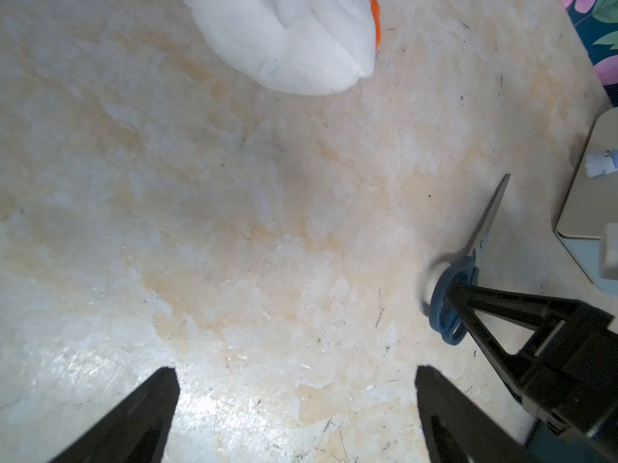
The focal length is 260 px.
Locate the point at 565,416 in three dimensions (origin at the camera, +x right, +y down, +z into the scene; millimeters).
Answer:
(125, 84, 128)

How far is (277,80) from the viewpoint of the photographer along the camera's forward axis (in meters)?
0.13

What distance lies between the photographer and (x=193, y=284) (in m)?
0.15

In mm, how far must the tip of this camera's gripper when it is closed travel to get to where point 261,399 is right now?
97

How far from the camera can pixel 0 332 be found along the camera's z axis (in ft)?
0.39

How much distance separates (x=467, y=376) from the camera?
25.4 cm

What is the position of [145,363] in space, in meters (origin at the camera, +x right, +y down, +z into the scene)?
(-0.091, 0.069, 0.142)

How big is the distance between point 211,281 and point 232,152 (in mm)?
74

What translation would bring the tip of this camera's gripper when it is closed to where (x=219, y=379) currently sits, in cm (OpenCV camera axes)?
(-5.4, 3.5, 6.4)

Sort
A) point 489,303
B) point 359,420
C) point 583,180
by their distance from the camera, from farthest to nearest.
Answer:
point 583,180, point 359,420, point 489,303

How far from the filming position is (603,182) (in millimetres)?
284

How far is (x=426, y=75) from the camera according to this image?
0.22 meters

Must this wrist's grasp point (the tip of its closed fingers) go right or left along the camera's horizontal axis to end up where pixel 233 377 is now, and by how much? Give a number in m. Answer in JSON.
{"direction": "left", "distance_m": 0.046}

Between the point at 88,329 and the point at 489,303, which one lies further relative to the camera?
the point at 489,303

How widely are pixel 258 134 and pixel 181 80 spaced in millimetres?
49

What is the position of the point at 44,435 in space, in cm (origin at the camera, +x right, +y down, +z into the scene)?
(-13.2, 9.6, 12.5)

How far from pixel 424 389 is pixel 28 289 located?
180 mm

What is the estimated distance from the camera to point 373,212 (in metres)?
0.20

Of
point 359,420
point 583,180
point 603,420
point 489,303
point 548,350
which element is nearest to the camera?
point 603,420

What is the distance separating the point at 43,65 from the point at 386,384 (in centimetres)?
28.5

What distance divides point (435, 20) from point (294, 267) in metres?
0.23

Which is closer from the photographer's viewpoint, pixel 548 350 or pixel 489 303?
pixel 548 350

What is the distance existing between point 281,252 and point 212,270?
1.75 inches

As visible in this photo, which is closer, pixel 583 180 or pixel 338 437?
pixel 338 437

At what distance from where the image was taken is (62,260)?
126 mm

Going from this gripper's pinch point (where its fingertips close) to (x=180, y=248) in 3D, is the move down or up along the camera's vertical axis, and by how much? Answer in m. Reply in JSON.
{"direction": "up", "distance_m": 0.041}

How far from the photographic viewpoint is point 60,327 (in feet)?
0.41
